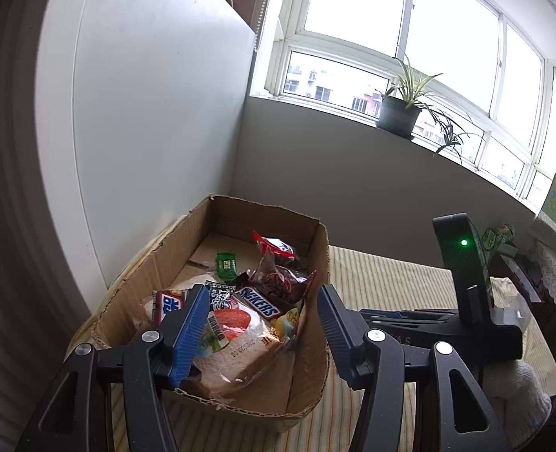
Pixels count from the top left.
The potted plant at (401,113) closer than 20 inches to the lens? No.
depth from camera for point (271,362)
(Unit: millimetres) 177 millimetres, roughly.
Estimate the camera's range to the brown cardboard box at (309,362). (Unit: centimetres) Maybe 17.5 centimetres.
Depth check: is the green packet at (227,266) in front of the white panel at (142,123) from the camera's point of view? No.
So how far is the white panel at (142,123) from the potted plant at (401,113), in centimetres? Somewhere around 72.4 centimetres.
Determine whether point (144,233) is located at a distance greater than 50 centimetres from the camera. No.
